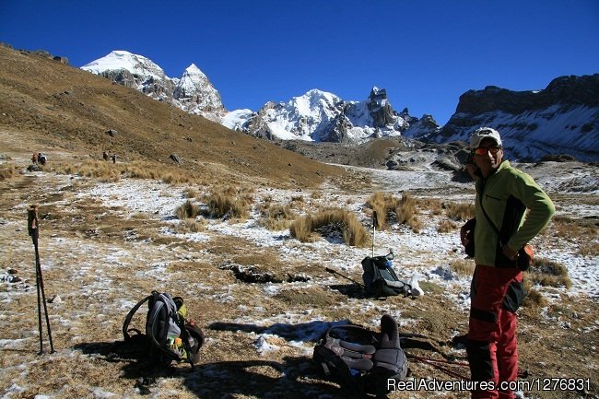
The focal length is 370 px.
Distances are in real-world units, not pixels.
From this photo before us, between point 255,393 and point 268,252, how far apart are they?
17.1 feet

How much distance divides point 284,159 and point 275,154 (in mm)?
1846

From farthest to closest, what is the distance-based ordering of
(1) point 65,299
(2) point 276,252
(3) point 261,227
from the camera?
(3) point 261,227, (2) point 276,252, (1) point 65,299

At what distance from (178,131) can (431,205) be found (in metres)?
41.6

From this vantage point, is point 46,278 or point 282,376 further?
point 46,278

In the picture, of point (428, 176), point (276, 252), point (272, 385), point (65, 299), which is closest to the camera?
point (272, 385)

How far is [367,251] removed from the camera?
29.9 ft

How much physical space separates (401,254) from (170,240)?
5725 mm

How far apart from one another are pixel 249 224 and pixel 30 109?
3529 cm

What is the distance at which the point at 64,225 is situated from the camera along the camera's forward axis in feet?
33.8

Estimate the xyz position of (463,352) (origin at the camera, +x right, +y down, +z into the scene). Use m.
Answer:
(2.04, 1.91, 4.57)

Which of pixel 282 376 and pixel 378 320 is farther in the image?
pixel 378 320

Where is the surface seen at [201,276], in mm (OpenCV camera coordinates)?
(-1822, 1437, 6797)

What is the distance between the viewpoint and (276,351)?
14.4 feet

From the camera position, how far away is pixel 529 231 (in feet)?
9.76

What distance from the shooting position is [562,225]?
37.3ft

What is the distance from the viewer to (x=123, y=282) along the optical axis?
615 cm

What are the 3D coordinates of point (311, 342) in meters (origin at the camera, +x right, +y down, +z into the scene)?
(0.15, 1.82, 4.68)

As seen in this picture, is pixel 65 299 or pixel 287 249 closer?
pixel 65 299

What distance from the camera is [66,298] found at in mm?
5301

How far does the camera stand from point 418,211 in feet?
44.1

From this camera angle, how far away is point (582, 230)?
421 inches

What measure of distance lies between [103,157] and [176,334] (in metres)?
26.1
